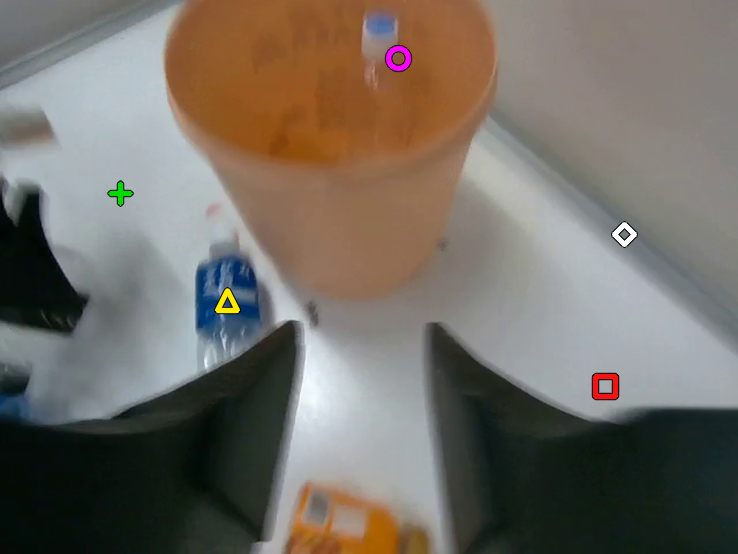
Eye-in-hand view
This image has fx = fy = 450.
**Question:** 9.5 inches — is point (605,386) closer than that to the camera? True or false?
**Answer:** false

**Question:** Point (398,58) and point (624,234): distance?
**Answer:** That's roughly 12.9 inches.

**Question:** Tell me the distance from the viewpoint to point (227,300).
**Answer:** About 16.8 inches.

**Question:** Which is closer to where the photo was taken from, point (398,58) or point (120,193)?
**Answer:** The closer one is point (398,58).

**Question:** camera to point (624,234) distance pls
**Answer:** Around 20.7 inches.

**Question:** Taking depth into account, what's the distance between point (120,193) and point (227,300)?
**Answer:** About 9.8 inches, straight-line.

